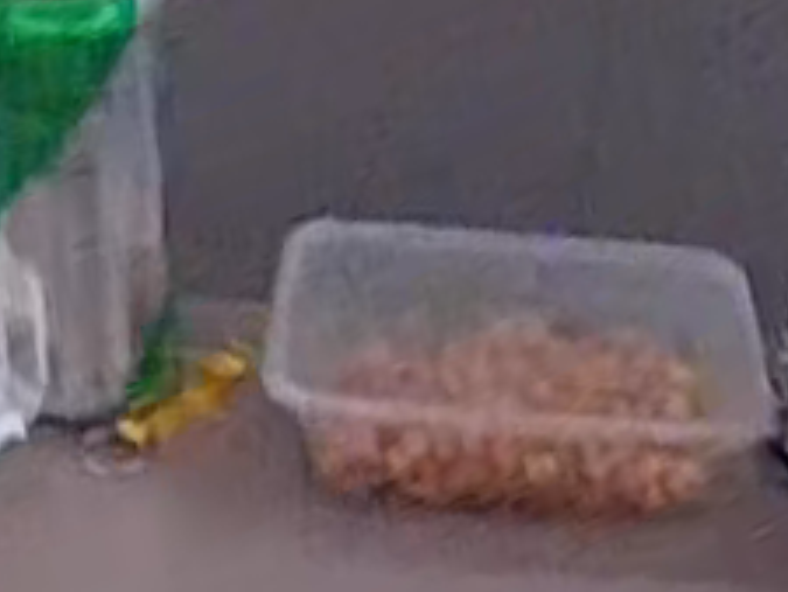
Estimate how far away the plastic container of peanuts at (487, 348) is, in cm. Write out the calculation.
Endpoints: (261, 358), (773, 400)
True size ≈ 18.0 cm
Size in the image = √((773 - 261)² + (400 - 358)²) = 514 px
Focal length ≈ 2030 px
Distance = focal length · true size / size in the image = 2030 · 18.0 / 514 = 71.1 cm
